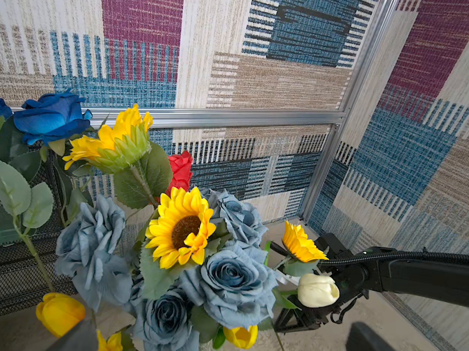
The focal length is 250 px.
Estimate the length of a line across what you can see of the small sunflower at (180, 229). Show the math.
Actual size ≈ 7.3 cm
Endpoints: (166, 268), (196, 187)
Size in the image = √((196 - 166)² + (268 - 187)²) = 86 px
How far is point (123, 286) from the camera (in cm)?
23.5
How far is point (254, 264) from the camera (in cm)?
25.0
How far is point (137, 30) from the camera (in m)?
0.430
